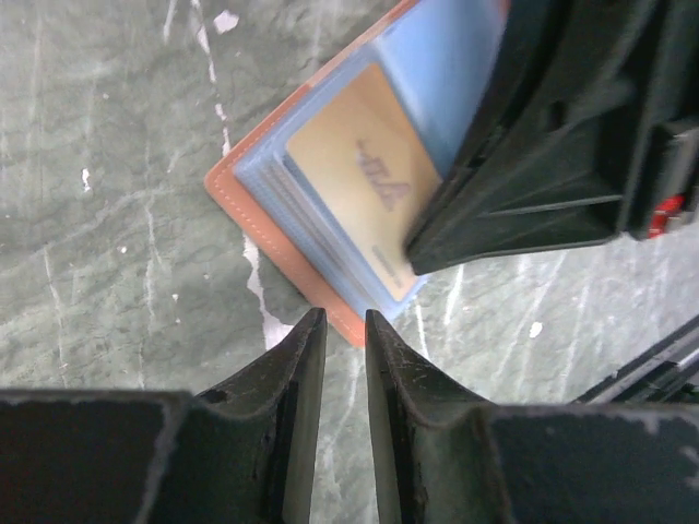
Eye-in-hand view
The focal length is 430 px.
* **distance from camera to the orange-tan card holder at x=243, y=206:** 0.16 m.
* **line length the grey-green table at x=99, y=263 to the yellow-tan card at x=352, y=189:** 0.09 m.
* **the spot at x=84, y=191 vs the yellow-tan card at x=352, y=189 nearer:** The spot at x=84, y=191.
* **range delta the spot at x=305, y=44 minus the grey-green table at x=99, y=263:** 0.02 m.
* **the spot at x=626, y=316 camera depth:** 0.33 m.
